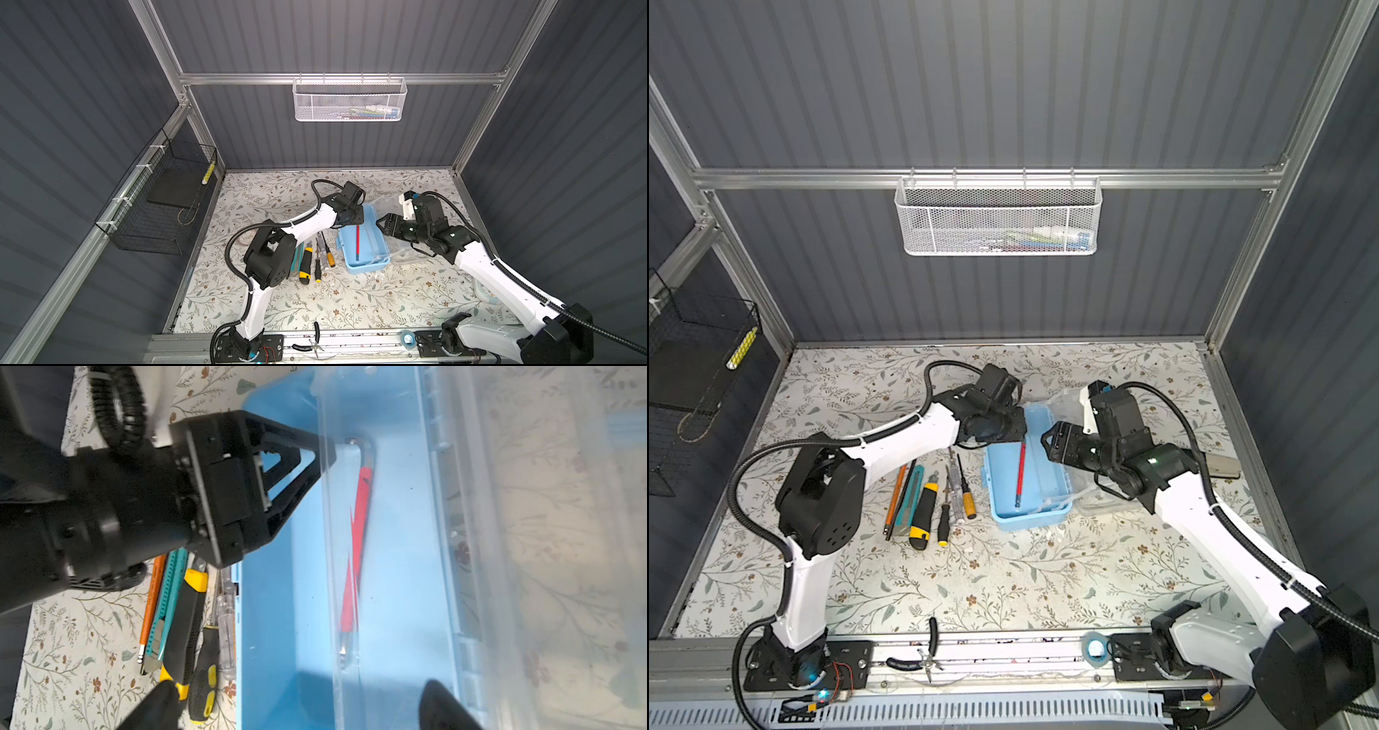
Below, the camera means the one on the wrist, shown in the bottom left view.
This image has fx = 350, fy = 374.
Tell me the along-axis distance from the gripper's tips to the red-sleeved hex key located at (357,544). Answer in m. The red-sleeved hex key located at (357,544) is 0.184m ahead.
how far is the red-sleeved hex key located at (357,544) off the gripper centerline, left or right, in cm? 5.2cm to the right or so.
